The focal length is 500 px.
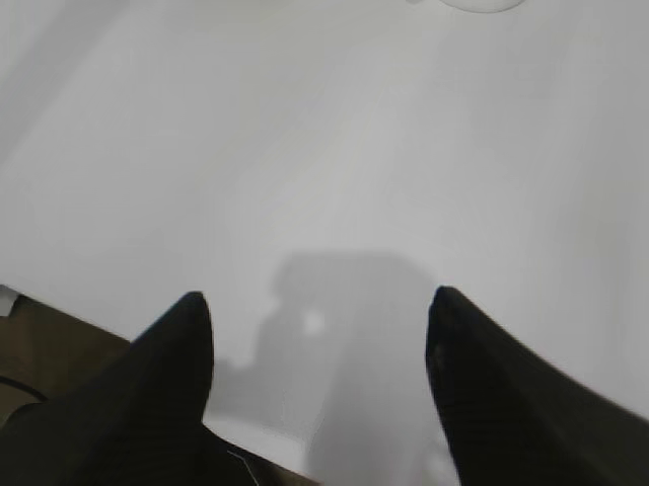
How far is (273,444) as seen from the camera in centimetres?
23.3

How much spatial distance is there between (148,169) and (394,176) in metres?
0.144

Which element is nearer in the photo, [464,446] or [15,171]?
[464,446]

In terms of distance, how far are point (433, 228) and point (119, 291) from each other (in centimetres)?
17.2

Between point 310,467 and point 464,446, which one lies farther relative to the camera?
point 310,467

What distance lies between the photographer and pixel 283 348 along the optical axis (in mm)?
251

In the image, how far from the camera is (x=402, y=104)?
308mm

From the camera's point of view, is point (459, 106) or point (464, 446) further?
point (459, 106)

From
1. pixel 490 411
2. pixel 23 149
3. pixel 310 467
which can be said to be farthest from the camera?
pixel 23 149

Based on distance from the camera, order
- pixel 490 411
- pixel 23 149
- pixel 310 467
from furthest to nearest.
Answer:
pixel 23 149, pixel 310 467, pixel 490 411

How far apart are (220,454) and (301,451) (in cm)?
3.7

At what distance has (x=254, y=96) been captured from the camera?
0.312m

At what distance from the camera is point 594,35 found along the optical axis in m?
0.326

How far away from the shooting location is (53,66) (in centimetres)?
32.5

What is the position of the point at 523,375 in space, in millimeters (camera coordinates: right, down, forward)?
(32, 25, 81)

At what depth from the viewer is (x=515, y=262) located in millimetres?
266

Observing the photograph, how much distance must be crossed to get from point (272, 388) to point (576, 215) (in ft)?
0.616

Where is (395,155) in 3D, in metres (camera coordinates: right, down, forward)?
(0.041, -0.041, 0.293)

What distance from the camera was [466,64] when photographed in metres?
0.319

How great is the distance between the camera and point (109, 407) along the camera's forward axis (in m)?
0.074

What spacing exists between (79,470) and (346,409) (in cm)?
19.2

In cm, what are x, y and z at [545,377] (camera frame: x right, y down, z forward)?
(3.5, 2.5, 8.1)

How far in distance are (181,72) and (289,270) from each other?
15.3cm
